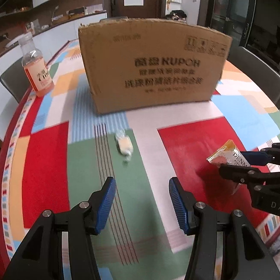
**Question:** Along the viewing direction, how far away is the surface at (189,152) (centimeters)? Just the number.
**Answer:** 18.3

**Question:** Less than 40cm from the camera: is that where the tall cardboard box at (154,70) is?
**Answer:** Yes

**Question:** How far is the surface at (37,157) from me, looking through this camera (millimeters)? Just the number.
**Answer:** 176

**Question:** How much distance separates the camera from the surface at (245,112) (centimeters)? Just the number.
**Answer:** 24.2

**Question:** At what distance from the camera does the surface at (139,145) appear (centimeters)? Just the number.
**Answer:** 19.0

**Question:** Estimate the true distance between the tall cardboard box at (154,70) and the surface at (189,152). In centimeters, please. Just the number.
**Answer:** 12.9

